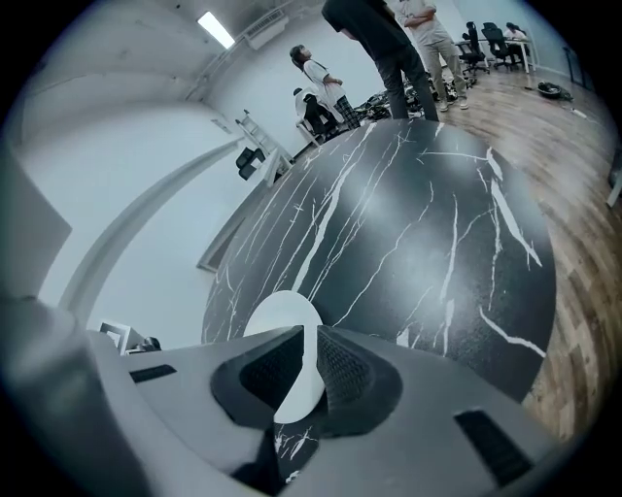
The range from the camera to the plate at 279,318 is 7 inches.
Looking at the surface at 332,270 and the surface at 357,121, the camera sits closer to the surface at 332,270.
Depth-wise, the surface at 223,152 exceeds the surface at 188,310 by 51 inches.
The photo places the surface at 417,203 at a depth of 5 inches.
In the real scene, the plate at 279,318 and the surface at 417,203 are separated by 8 inches, point to point.
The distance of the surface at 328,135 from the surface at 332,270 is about 130 inches.
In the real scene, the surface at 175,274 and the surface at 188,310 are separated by 12 inches, point to point.
